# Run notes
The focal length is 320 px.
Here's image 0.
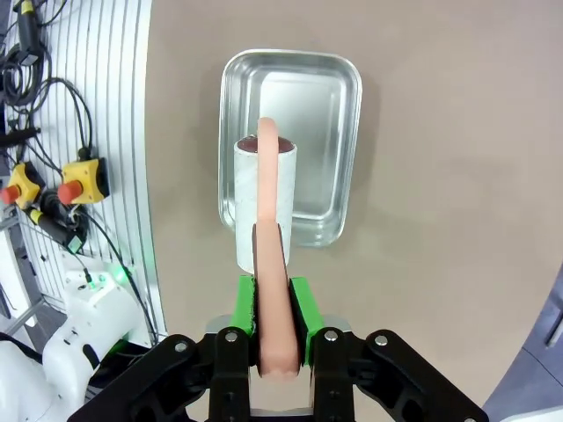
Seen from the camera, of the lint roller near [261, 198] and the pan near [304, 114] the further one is the pan.
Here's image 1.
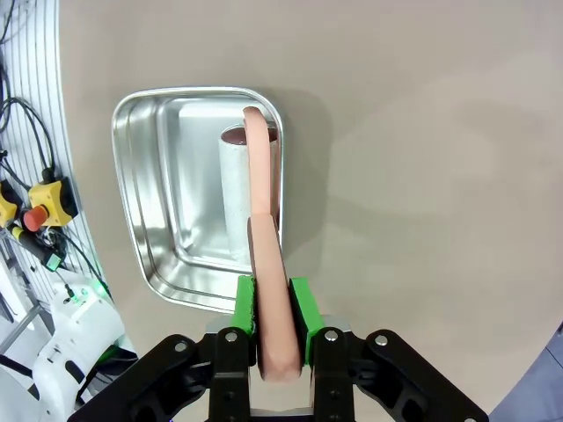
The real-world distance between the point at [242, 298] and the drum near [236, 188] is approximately 10 cm.
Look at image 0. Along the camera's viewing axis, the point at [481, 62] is 27 cm out.
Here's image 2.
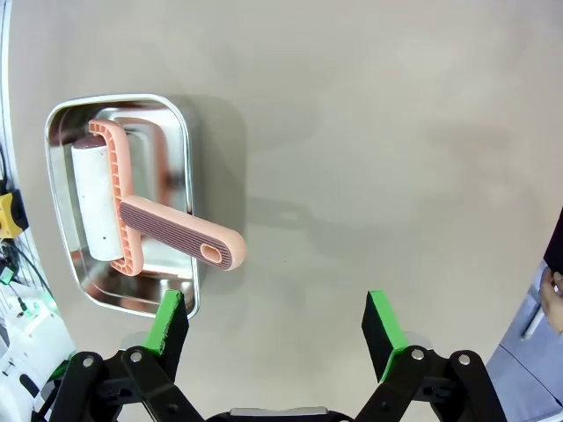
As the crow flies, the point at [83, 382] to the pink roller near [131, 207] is 16 cm.
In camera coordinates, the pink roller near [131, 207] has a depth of 21 cm.
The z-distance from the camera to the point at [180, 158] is 25 cm.
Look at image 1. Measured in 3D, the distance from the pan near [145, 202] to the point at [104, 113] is 10 cm.
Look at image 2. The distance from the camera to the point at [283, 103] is 23 cm.
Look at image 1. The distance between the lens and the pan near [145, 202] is 26 cm.
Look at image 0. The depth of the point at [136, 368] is 8 cm.
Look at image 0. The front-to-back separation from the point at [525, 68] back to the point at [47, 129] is 28 cm.
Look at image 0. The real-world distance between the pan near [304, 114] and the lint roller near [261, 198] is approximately 18 cm.
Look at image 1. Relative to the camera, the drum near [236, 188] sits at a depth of 21 cm.
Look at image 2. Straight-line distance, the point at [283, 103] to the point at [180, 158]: 10 cm.
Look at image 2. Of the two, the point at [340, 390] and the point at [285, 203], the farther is the point at [340, 390].
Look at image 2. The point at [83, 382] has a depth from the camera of 7 cm.
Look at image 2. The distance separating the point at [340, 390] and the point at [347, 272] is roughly 19 cm.
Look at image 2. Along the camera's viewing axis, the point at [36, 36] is 21 cm out.
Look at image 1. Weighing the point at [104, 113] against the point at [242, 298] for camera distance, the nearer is the point at [242, 298].
